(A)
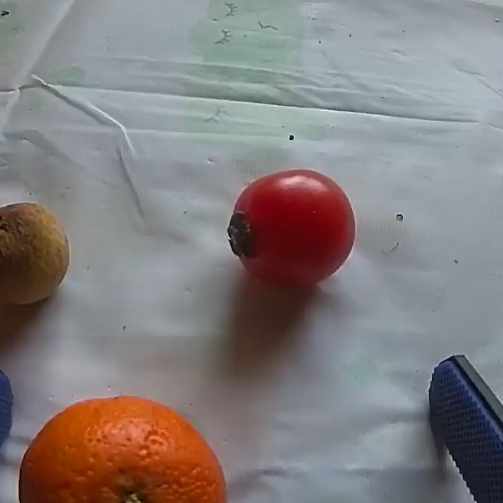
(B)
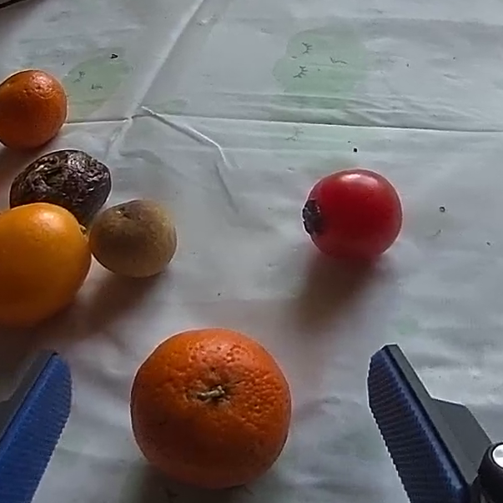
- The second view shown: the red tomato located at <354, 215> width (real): 3.0 cm
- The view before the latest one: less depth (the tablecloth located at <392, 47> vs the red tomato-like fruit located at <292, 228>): The red tomato-like fruit
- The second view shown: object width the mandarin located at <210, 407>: 3.7 cm
